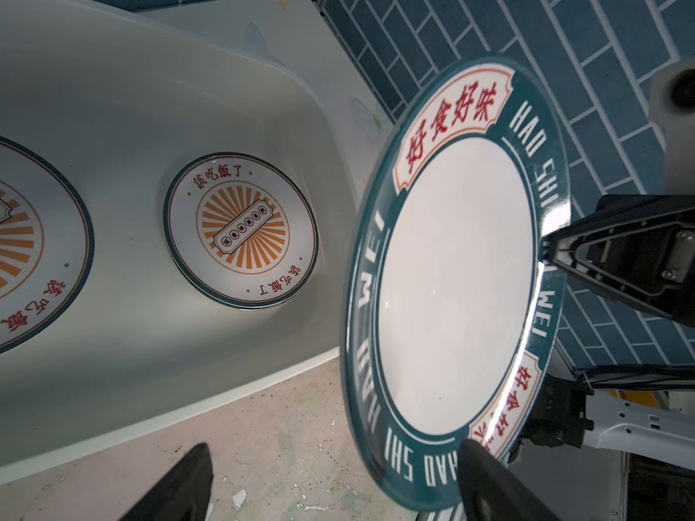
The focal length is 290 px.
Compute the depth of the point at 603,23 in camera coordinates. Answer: ~0.456 m
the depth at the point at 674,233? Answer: ~0.173 m
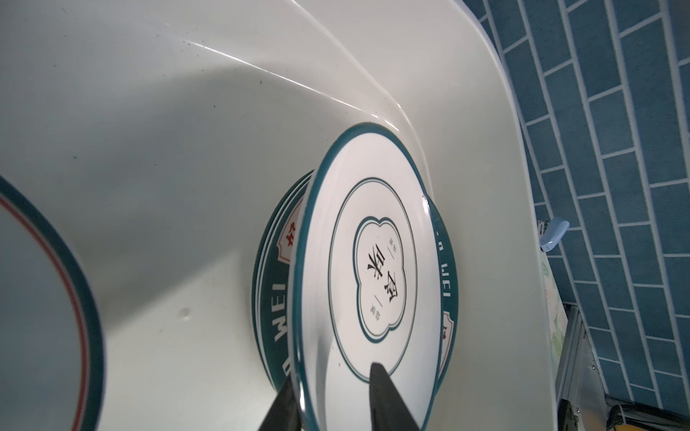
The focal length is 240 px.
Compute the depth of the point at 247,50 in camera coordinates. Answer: ~0.143 m
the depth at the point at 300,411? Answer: ~0.077 m
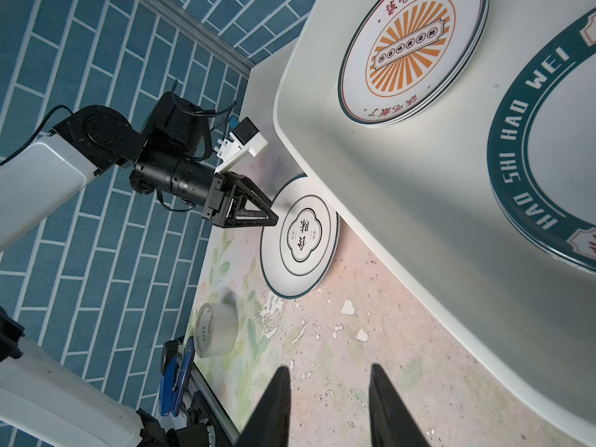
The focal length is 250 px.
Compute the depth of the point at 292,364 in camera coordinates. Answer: ~0.354 m
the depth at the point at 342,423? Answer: ~0.274 m
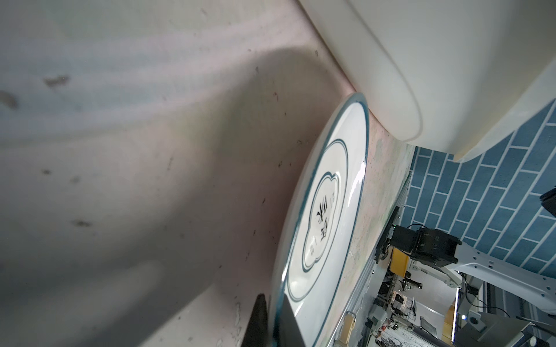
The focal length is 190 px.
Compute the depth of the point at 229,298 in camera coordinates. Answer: ~0.106 m
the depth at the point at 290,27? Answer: ~0.084 m
